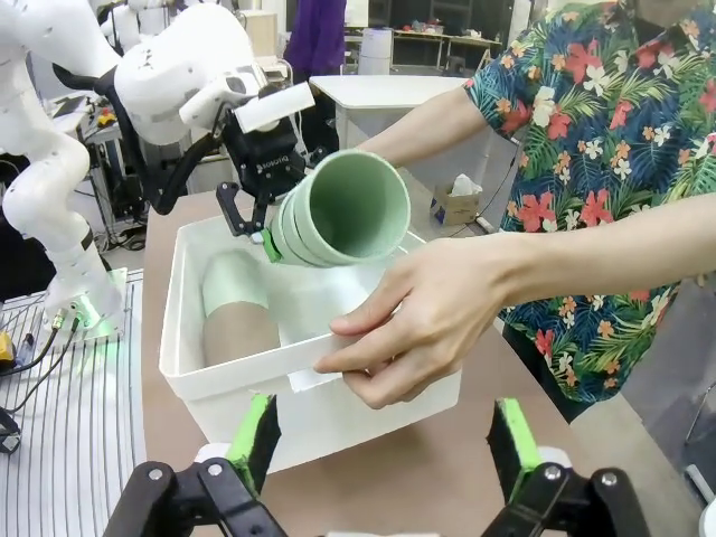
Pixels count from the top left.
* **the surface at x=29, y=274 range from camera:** 59 inches
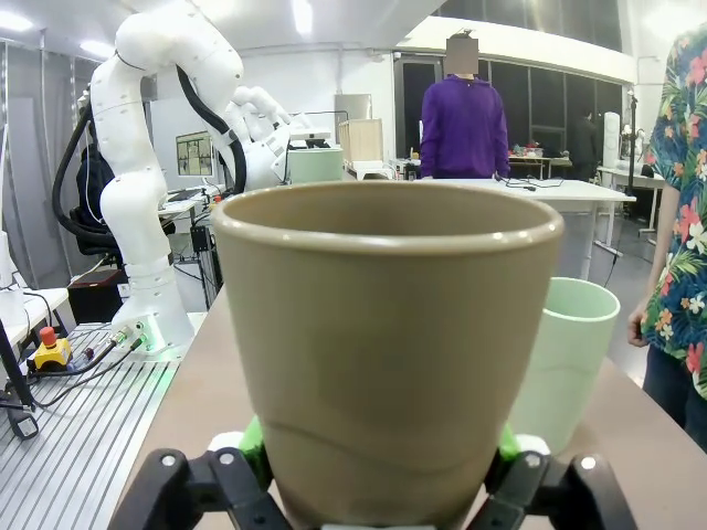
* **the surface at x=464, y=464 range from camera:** 3 inches
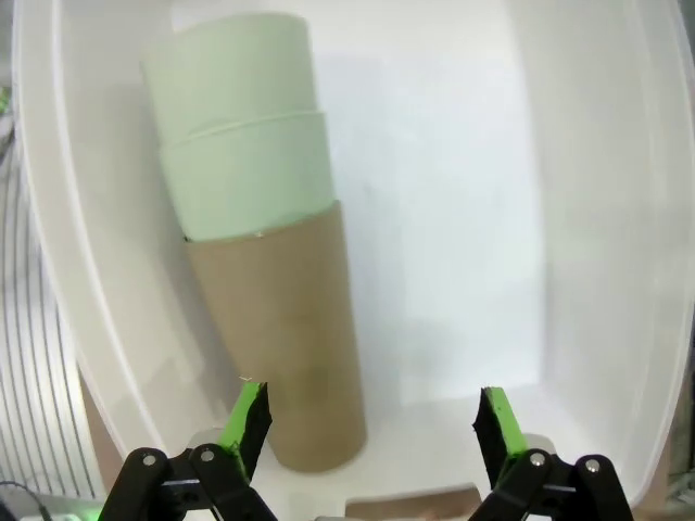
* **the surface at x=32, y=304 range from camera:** 17 inches
